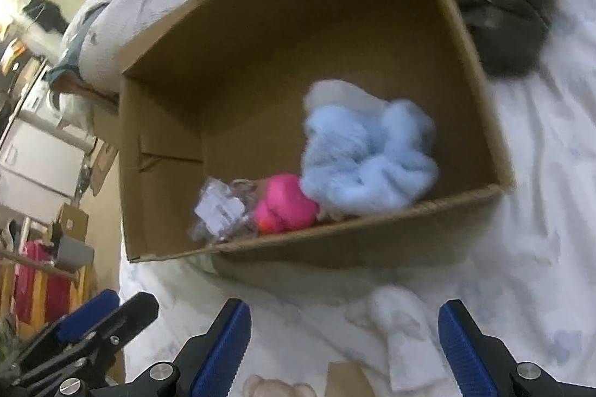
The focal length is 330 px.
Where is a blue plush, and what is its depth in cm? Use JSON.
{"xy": [365, 163], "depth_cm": 18.6}
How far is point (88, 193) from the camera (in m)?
1.937
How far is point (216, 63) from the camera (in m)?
0.284
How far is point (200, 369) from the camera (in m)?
0.076
